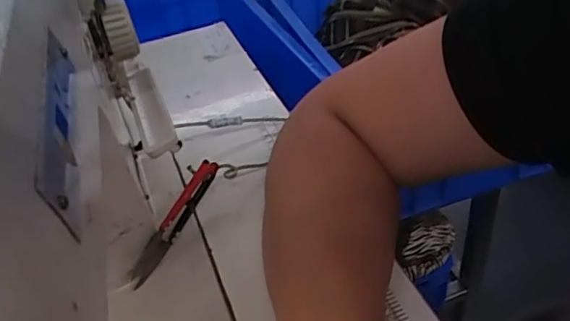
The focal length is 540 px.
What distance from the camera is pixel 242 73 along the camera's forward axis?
670 millimetres

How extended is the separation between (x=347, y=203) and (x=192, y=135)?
0.210m

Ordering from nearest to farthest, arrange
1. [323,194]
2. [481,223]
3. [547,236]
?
[323,194] < [481,223] < [547,236]

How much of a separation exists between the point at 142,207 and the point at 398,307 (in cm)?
17.4

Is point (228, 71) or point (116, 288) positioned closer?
point (116, 288)

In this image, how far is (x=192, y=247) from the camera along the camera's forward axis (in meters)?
0.382

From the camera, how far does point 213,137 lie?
18.83 inches

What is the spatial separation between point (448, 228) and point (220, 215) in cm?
53.5

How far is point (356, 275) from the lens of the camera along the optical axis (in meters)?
0.286

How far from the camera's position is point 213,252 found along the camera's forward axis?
1.231 ft

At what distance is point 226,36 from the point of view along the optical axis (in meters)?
0.588

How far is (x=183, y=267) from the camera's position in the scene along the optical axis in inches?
14.56

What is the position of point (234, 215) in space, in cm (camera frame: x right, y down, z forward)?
(-3.8, 4.1, 40.6)

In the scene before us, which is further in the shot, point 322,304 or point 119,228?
point 119,228

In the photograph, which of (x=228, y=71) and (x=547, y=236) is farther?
(x=547, y=236)

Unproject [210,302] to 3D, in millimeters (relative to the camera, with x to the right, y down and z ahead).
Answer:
(-48, 92, 348)

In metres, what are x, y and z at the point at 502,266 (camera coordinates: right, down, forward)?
(0.420, 0.205, 1.040)

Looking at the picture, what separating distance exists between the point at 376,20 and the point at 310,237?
2.013 ft

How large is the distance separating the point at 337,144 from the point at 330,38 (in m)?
0.548

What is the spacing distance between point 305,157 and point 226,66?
1.051 ft

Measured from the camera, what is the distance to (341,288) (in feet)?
0.917

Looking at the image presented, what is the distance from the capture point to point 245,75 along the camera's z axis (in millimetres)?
680

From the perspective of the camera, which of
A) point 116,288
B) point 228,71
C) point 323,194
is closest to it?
point 323,194
